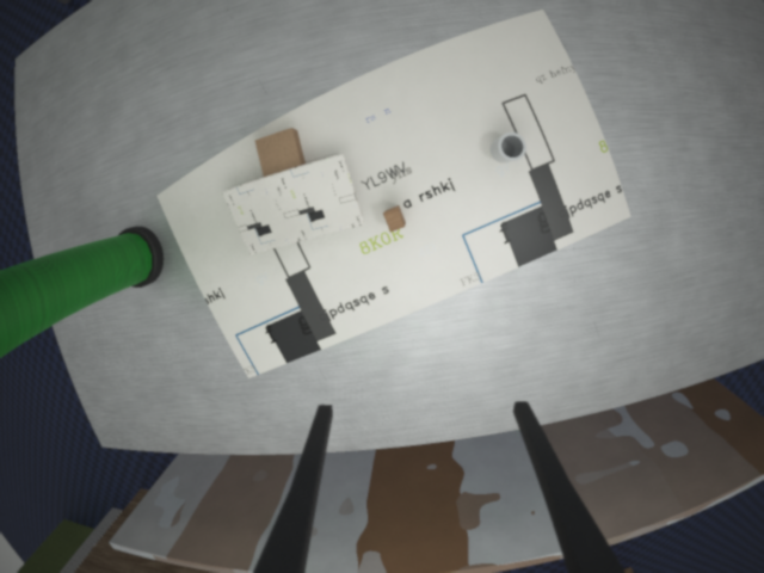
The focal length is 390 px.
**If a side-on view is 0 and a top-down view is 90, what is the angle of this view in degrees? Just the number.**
75

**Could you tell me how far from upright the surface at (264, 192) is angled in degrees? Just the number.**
70

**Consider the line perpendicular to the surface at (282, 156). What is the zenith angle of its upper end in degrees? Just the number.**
0

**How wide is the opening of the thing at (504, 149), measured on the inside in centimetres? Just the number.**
2.5

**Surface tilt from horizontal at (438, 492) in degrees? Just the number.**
90

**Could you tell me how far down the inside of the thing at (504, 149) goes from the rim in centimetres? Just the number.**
4.0

